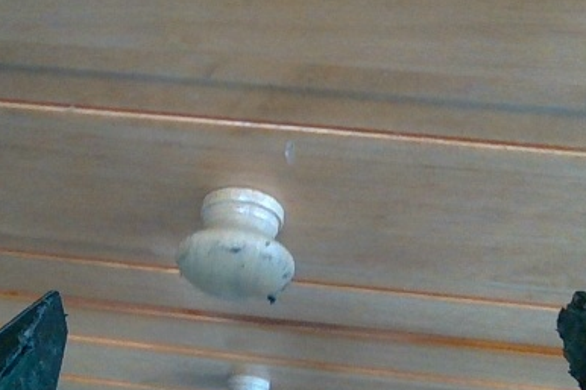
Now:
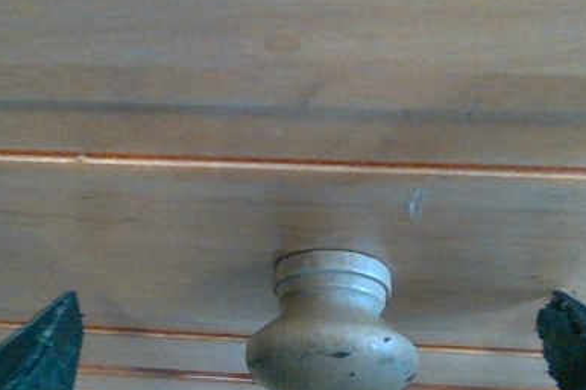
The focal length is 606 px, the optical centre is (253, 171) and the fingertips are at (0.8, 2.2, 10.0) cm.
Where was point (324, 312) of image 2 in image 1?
[229, 226]
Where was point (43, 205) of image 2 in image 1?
[43, 142]
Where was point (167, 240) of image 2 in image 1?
[128, 175]
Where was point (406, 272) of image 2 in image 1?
[294, 209]
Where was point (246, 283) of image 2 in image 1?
[184, 214]
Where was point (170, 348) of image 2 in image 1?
[132, 280]
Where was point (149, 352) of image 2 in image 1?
[116, 285]
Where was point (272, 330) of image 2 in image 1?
[193, 235]
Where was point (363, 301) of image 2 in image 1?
[259, 223]
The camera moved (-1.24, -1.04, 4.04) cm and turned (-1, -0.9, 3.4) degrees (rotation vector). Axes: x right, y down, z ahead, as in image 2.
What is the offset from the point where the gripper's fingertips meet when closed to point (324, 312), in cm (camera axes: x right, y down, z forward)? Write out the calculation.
Match in image 1: (229, 226)
Lens distortion: small
Corrected for the turn = (229, 226) rotated by (1, 0.9, -3.4) degrees = (242, 216)
Disparity in y = 216 − 312 = -96 px
Pixels from centre = 216 − 171 = 45 px
Depth = (focal length × move down − pixels from centre × move ahead) ÷ disparity = (606 × (-1.04) − 45 × 4.04) ÷ (-96) = (-630.24 − 181.8) ÷ (-96) = -812.04 ÷ (-96) = 8.5 cm
Right of the camera = (x − centre x) × depth ÷ focal length = (324 − 253) × 8.5 ÷ 606 = 1.0 cm
Down from the camera = (y − centre y) × depth ÷ focal length = (312 − 171) × 8.5 ÷ 606 = 2.0 cm
From the fingertips = (right, down, depth) − fingertips = (1.0, 2.0, 8.5) − (0.8, 2.2, 10.0) = (0.2, -0.2, -1.5) cm
Would the fingertips close on that exact spot? maybe
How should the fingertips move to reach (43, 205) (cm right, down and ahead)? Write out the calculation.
Match in image 1: (43, 142)
Lens distortion: small
Corrected for the turn = (43, 142) rotated by (1, 0.9, -3.4) degrees = (52, 144)
Disparity in y = 144 − 205 = -61 px
Pixels from centre = 144 − 171 = -27 px
Depth = (focal length × move down − pixels from centre × move ahead) ÷ disparity = (606 × (-1.04) − (-27) × 4.04) ÷ (-61) = (-630.24 − (-109.08)) ÷ (-61) = -521.16 ÷ (-61) = 8.5 cm
Right of the camera = (x − centre x) × depth ÷ focal length = (43 − 253) × 8.5 ÷ 606 = -2.9 cm
Down from the camera = (y − centre y) × depth ÷ focal length = (205 − 171) × 8.5 ÷ 606 = 0.5 cm
From the fingertips = (right, down, depth) − fingertips = (-2.9, 0.5, 8.5) − (0.8, 2.2, 10.0) = (-3.7, -1.7, -1.5) cm
Would the fingertips close on that exact spot? no
